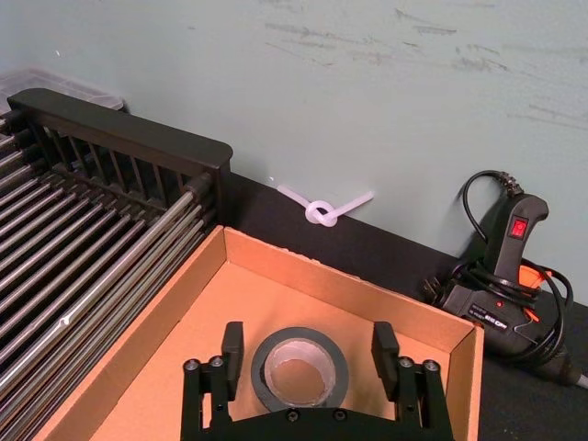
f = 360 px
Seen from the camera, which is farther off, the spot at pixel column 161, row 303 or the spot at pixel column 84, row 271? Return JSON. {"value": "spot at pixel column 84, row 271"}
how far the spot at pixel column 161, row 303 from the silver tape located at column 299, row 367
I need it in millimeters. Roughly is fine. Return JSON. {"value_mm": 101}
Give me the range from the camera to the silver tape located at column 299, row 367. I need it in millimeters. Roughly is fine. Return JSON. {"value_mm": 246}
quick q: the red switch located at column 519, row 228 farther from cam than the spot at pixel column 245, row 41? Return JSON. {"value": false}
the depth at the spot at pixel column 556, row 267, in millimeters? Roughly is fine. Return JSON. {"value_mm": 285}
